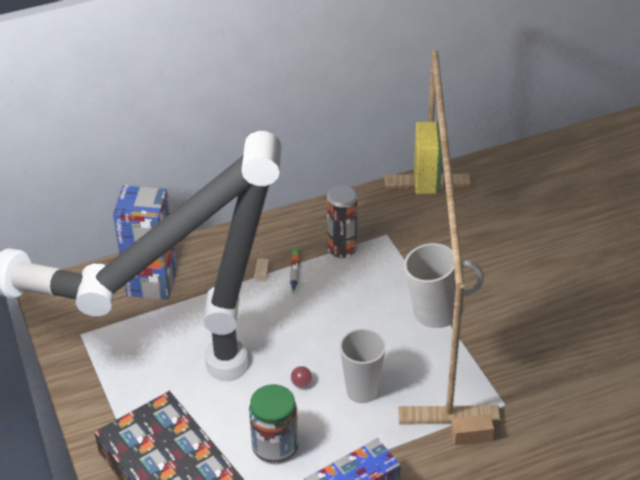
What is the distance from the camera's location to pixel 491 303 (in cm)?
230.1

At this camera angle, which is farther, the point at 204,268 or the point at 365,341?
the point at 204,268

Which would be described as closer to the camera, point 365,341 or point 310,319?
point 365,341

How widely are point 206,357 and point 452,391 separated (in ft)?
1.33

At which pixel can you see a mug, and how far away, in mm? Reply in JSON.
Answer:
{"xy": [437, 292], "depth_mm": 1964}

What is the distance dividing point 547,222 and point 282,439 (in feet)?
2.35

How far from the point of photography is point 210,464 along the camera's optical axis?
6.564ft

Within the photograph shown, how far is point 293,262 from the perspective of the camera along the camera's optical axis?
235.4 cm

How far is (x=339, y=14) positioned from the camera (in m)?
2.44

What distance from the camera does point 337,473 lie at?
1.96m

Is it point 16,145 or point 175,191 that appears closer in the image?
point 16,145

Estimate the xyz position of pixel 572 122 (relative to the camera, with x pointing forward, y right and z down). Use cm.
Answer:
(288.0, 54.4, -25.3)

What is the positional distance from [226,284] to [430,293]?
0.32 m

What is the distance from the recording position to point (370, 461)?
1976mm

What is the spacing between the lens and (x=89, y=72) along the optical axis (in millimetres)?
2313

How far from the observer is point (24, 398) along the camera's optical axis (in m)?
3.35

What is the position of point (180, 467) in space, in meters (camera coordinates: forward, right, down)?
(1.997, -0.208, 0.340)

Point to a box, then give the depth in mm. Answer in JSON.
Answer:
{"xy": [472, 429], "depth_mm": 2069}

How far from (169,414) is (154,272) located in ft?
0.98
